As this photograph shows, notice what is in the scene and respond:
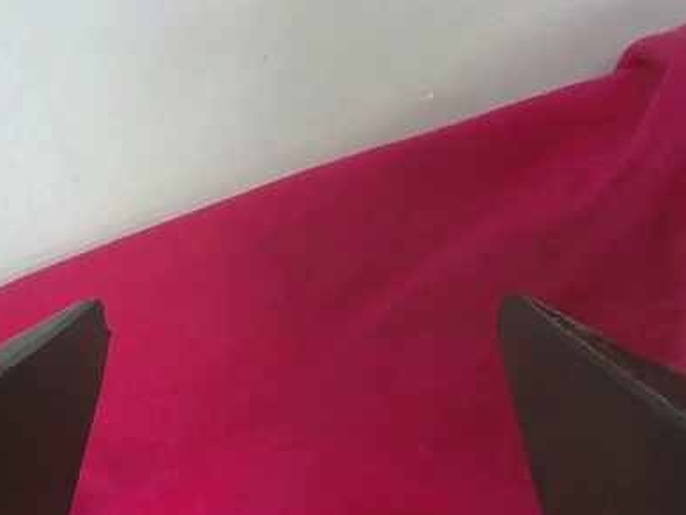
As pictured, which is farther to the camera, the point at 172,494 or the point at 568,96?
the point at 172,494

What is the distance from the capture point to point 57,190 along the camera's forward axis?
248 millimetres

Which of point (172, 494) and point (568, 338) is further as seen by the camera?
point (172, 494)

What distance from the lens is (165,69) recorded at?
225mm

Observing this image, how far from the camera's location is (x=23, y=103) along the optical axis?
24.9 centimetres

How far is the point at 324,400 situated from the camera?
0.207m

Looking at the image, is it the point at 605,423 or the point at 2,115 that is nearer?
the point at 605,423

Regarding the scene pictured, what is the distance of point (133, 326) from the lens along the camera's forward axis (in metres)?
0.234

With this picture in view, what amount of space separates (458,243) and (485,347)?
29 millimetres

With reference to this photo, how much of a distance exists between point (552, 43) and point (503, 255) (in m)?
0.057

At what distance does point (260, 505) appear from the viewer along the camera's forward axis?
0.218 m

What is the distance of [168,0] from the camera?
0.727ft

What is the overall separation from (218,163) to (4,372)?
13.2 cm

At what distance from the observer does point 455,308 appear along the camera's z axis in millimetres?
190

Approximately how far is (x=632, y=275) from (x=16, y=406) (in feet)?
0.452

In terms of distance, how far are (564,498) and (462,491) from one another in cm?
8.0

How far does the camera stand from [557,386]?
0.397ft

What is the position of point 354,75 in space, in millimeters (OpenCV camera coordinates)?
(3, -54, 202)

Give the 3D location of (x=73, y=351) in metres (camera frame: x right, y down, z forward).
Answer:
(-0.051, 0.018, 0.127)

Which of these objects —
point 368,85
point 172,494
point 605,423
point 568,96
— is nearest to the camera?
point 605,423

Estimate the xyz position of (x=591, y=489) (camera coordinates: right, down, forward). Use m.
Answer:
(0.038, 0.035, 0.108)

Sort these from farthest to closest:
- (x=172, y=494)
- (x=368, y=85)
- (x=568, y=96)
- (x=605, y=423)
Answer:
1. (x=172, y=494)
2. (x=368, y=85)
3. (x=568, y=96)
4. (x=605, y=423)

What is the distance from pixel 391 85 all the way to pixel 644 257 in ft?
0.270
